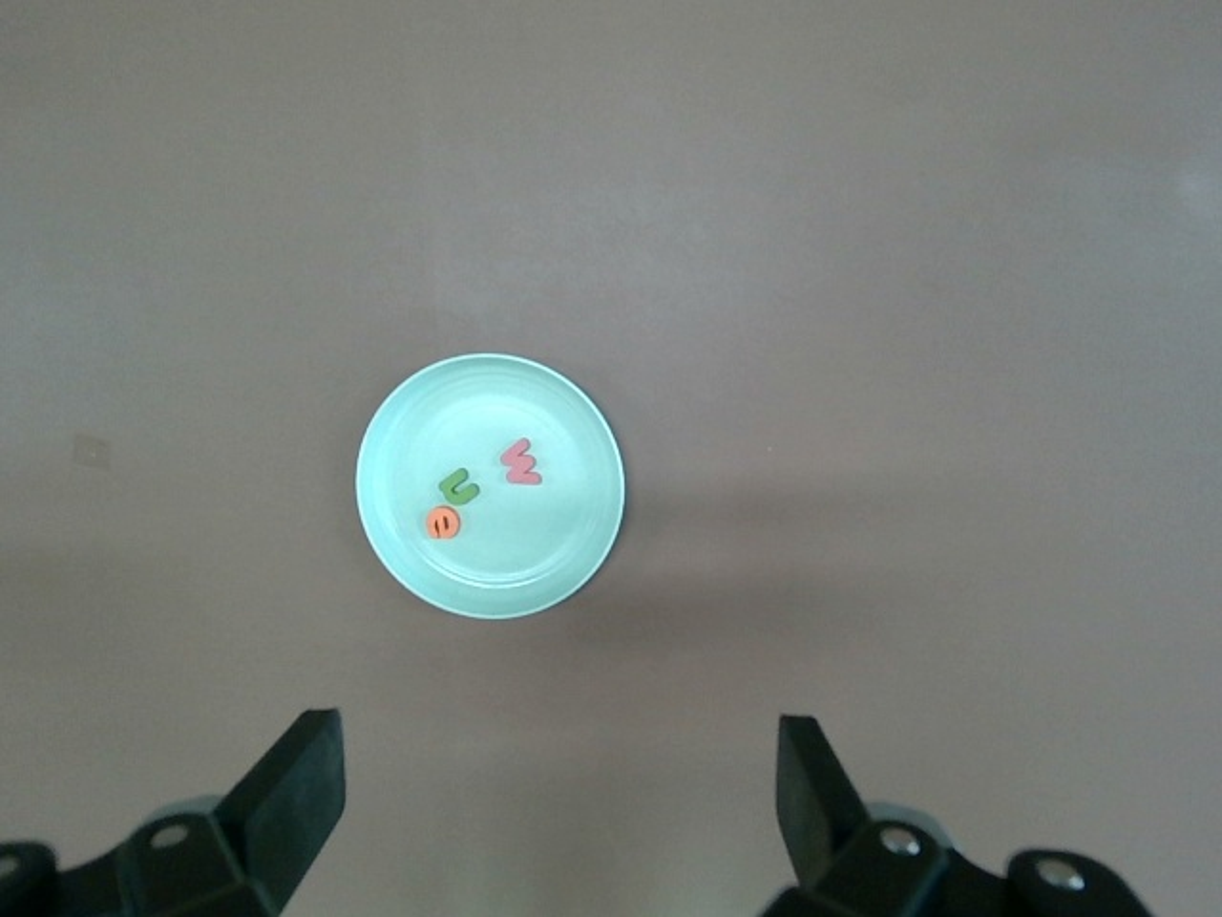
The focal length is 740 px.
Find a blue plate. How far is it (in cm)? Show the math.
Location: (489, 469)
Edges: (356, 486), (623, 486)
Apparent size = 623 - 356 = 267 px
Actual size ~ 19.8 cm
Distance from the camera = focal length * actual size / apparent size = 740 * 19.8 / 267 = 54.9 cm
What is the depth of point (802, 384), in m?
0.553
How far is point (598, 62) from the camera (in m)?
0.526
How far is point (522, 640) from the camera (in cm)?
58.6
